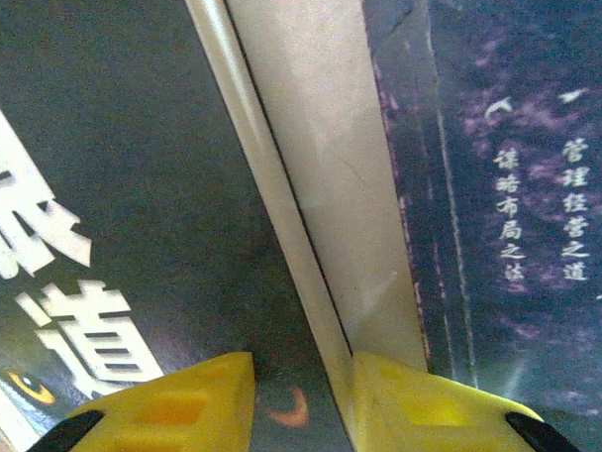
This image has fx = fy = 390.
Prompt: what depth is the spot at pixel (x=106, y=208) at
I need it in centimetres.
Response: 8.1 cm

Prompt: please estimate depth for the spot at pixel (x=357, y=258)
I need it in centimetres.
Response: 7.6 cm

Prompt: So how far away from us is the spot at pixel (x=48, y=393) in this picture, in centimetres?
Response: 13.8 cm

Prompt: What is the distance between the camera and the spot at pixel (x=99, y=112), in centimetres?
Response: 7.1 cm

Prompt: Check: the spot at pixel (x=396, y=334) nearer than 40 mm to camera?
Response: No

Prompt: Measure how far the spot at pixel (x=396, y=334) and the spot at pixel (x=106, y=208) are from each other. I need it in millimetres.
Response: 66 mm

